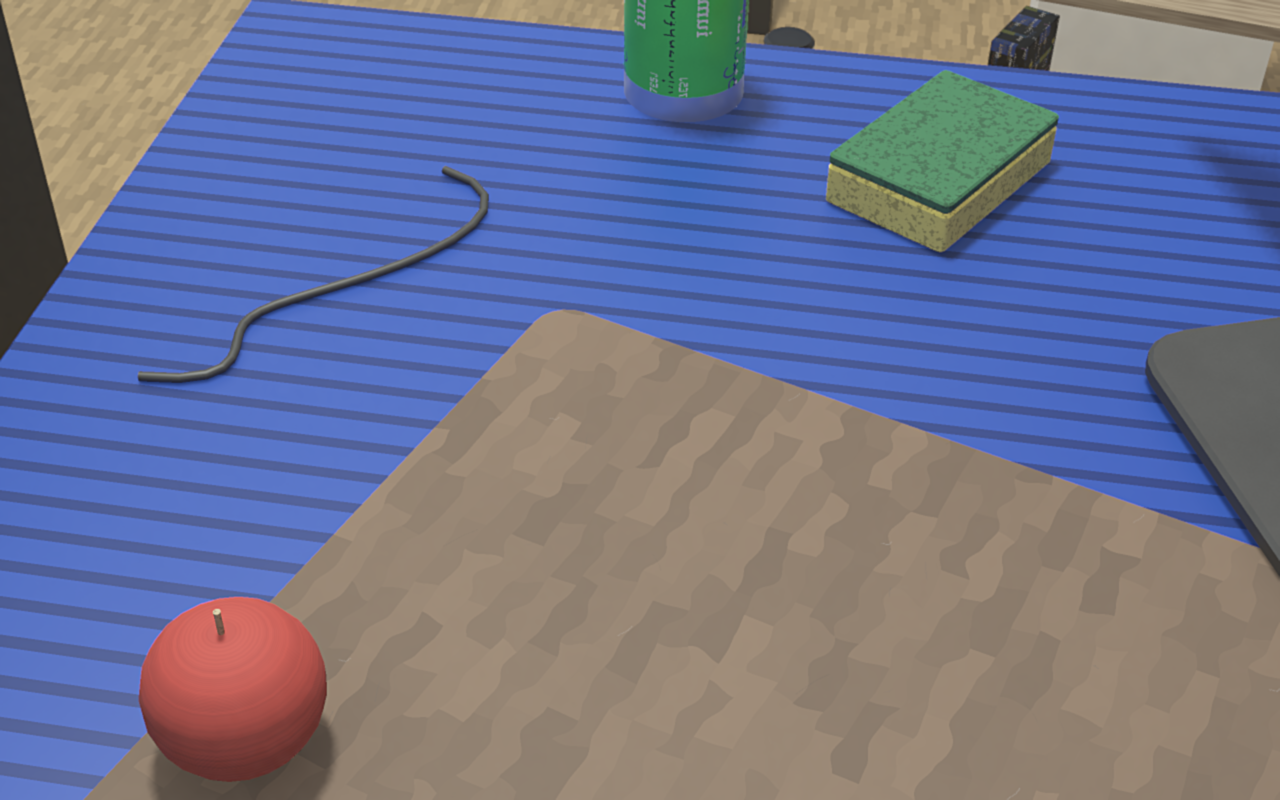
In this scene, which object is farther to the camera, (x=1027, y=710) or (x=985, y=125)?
(x=985, y=125)

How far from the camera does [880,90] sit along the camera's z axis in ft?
3.09

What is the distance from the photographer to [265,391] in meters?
0.75

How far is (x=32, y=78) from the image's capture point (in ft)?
8.44

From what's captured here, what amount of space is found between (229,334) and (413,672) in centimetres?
22.3

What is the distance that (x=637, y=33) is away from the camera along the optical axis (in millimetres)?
895

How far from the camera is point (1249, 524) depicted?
68.4 cm

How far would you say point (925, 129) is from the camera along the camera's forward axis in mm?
860

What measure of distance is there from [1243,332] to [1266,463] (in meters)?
0.09

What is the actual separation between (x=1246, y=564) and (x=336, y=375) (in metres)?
0.39

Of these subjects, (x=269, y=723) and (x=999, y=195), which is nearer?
(x=269, y=723)

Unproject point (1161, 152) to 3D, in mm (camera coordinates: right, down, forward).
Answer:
(272, -129, 900)

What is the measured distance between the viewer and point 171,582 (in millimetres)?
665

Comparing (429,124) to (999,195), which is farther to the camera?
(429,124)

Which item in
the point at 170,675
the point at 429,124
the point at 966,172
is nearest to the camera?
the point at 170,675

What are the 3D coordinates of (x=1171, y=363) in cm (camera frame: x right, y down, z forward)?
(23.2, -1.6, 75.0)

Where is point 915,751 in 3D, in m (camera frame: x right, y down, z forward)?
(0.097, 0.123, 0.605)

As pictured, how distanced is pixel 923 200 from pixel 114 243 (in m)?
0.39

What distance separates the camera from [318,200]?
85.9 centimetres

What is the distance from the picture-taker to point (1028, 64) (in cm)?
168.5

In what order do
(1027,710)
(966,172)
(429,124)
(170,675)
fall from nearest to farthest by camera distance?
(170,675) < (1027,710) < (966,172) < (429,124)

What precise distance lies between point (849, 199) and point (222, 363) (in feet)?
1.02

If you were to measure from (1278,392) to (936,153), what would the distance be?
204 mm
